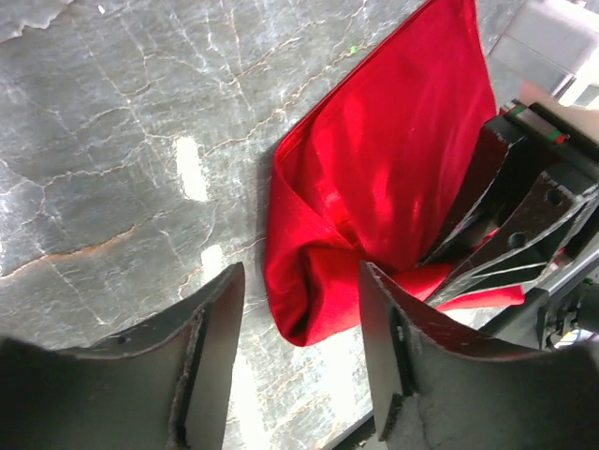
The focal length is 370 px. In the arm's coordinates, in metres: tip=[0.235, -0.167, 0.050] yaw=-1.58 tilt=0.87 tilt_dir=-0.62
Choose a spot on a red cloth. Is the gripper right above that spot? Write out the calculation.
Red cloth: at (369, 172)
Where the gripper would land: (252, 249)
Error right in the picture ~ 0.077 m
Error up in the picture ~ 0.036 m
Picture right, in the arm's axes = (cos(yaw), sin(yaw)) = (cos(-1.58), sin(-1.58)) = (-0.009, -1.000)
Picture up, in the arm's axes = (-sin(yaw), cos(yaw)) = (1.000, -0.009)
Move = error right * picture right + error up * picture up = 0.077 * (-0.009, -1.000) + 0.036 * (1.000, -0.009) = (0.035, -0.077) m
Target = tip + move = (0.235, -0.167) + (0.035, -0.077) = (0.270, -0.244) m
Length of the move = sqrt(0.035**2 + (-0.077)**2) = 0.085 m
Lined up (within 0.02 m)? 0.085 >= 0.02, so no
